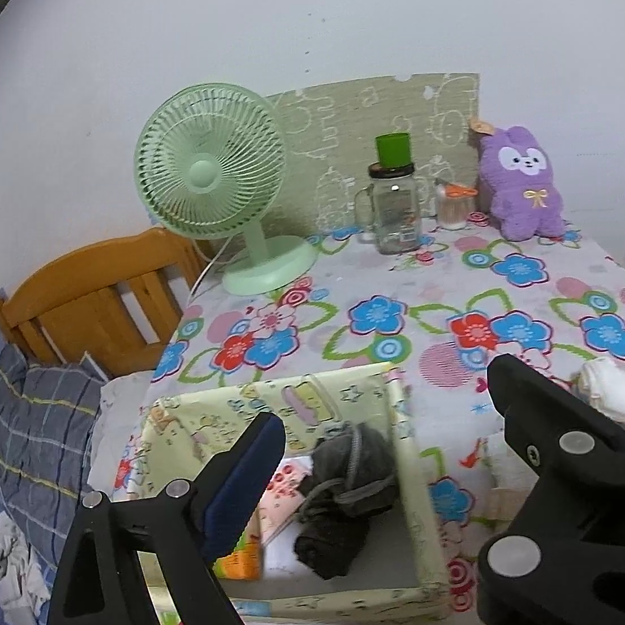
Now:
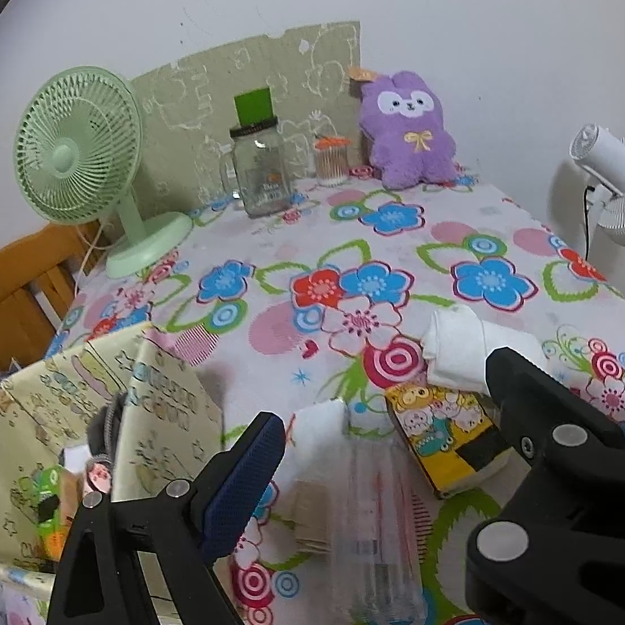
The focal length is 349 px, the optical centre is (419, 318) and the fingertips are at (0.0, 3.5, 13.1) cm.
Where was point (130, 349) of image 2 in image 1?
[363, 385]
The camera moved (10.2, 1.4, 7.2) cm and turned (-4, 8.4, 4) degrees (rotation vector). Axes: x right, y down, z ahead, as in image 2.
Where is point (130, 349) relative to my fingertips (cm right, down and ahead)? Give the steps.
In image 1: (363, 385)
Lens distortion: too large to triangulate
Depth by eye ≈ 15.2 cm
Right of the camera ≈ -17.0 cm
Down from the camera ≈ 1.8 cm
From the fingertips = (right, down, depth) - fingertips = (-17.0, 1.8, 15.2) - (0.0, 3.5, 13.1) = (-17.0, -1.7, 2.1) cm
Would the fingertips close on that exact spot? no
